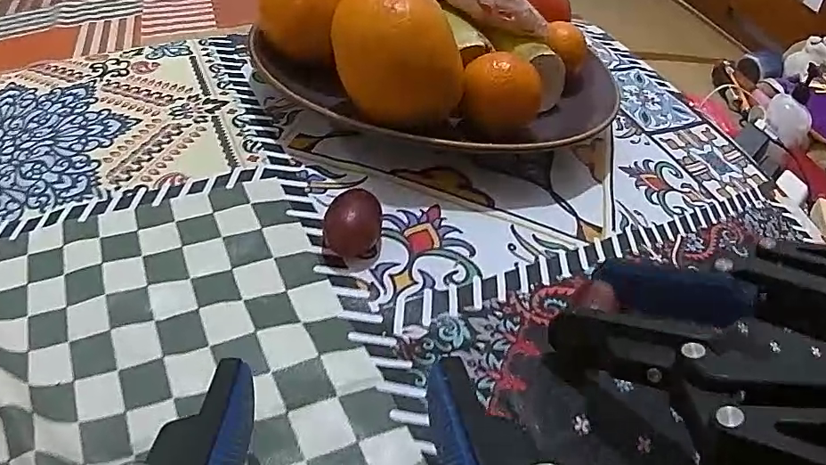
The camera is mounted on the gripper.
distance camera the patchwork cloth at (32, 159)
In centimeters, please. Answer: 22.2
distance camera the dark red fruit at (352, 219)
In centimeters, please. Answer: 18.6
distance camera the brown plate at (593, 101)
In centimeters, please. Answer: 25.7
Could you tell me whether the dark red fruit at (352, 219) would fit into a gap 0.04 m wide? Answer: Yes
